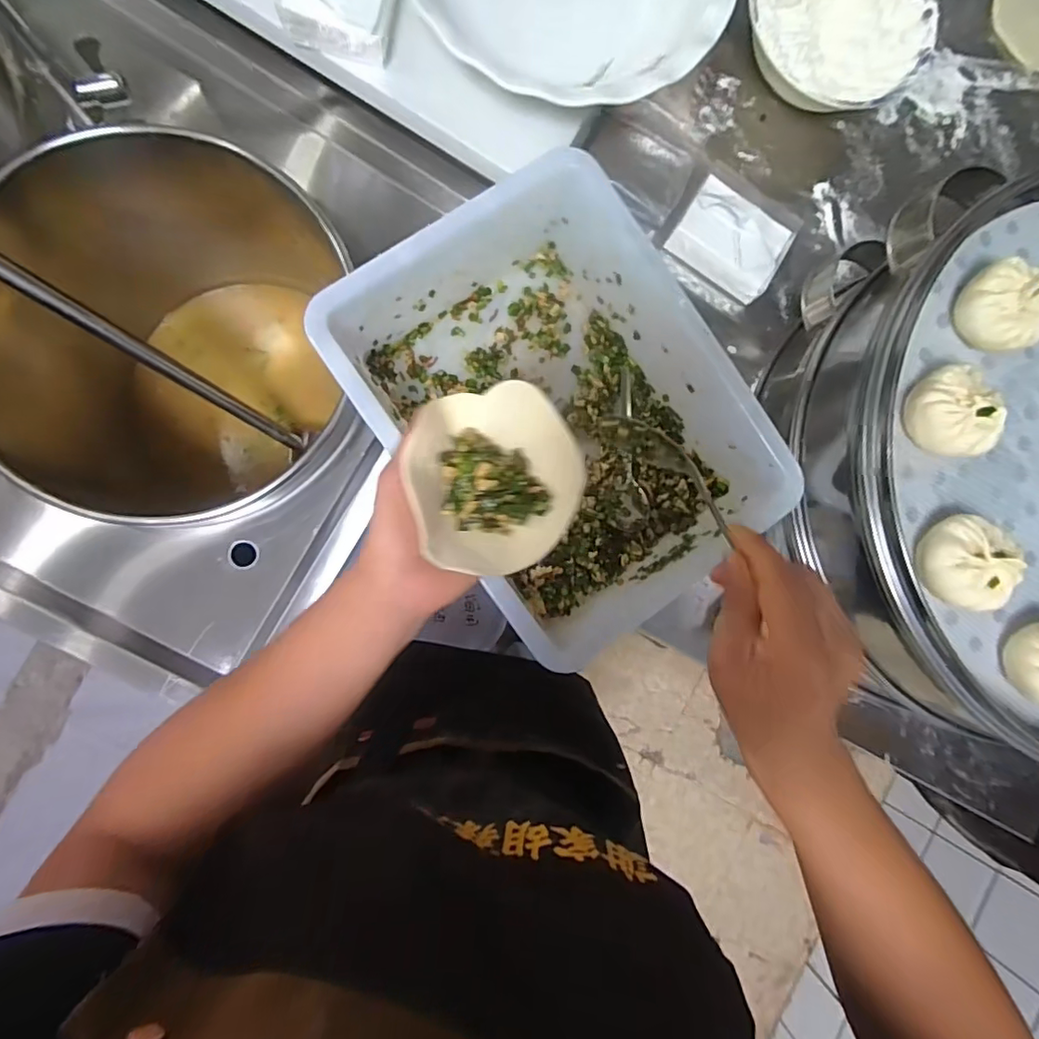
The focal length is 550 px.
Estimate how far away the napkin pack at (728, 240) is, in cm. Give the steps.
Opposite edges: (685, 210), (775, 273)
Real size ≈ 11.3 cm
Size in pixels = sqrt((775 - 685)^2 + (273 - 210)^2) = 110 px
Depth = focal length * real size / size in pixels = 550 * 11.3 / 110 = 56.5 cm
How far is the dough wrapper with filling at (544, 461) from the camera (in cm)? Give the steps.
Opposite edges: (500, 382), (498, 577)
Real size ≈ 12.6 cm
Size in pixels = sqrt((500 - 498)^2 + (577 - 382)^2) = 195 px
Depth = focal length * real size / size in pixels = 550 * 12.6 / 195 = 35.5 cm
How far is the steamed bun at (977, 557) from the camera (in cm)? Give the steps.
Opposite edges: (914, 563), (1027, 563)
Real size ≈ 8.5 cm
Size in pixels = 1027 - 914 = 113 px
Depth = focal length * real size / size in pixels = 550 * 8.5 / 113 = 41.4 cm
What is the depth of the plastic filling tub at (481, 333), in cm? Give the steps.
Opposite edges: (431, 223), (682, 593)
Real size ≈ 40.8 cm
Size in pixels = sqrt((682 - 431)^2 + (593 - 223)^2) = 447 px
Depth = focal length * real size / size in pixels = 550 * 40.8 / 447 = 50.2 cm
